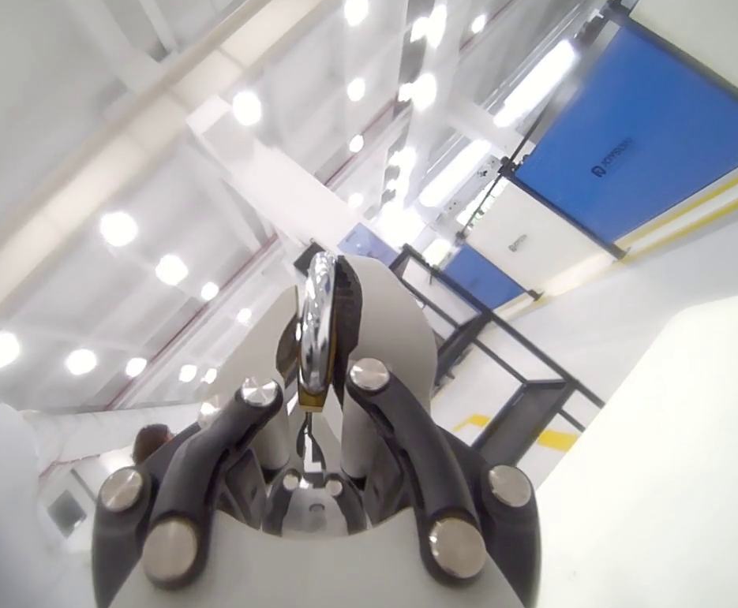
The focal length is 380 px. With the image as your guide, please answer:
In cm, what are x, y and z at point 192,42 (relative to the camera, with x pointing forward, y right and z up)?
(243.5, -122.5, 183.8)

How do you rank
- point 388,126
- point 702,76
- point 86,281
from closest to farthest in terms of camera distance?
point 702,76
point 86,281
point 388,126

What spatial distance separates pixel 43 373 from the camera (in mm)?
3317

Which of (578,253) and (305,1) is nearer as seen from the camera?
(305,1)

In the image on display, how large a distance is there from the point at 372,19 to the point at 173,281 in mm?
3277

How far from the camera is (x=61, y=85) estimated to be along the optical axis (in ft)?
6.436

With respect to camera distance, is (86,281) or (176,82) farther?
(86,281)

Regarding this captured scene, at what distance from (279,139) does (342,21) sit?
3.824 feet

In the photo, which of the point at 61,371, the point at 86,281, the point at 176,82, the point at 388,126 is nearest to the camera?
the point at 176,82

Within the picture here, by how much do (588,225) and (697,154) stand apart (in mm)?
954

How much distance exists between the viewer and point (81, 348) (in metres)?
3.503

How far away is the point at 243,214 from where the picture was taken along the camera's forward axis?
162.15 inches

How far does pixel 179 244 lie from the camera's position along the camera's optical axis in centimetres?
370.8

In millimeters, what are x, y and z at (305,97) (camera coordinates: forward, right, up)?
(3498, -597, 1983)

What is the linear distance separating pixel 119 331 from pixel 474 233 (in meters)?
3.874

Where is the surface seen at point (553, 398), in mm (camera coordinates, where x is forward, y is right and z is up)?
(1224, 566, -289)

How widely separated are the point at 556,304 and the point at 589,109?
69.10 inches

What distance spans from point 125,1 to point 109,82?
480 millimetres

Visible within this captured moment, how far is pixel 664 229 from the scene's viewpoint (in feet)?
8.380

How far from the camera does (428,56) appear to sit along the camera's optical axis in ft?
13.166

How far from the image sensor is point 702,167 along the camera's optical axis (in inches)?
83.24

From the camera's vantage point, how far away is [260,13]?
8.047ft

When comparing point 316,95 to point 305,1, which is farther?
point 316,95
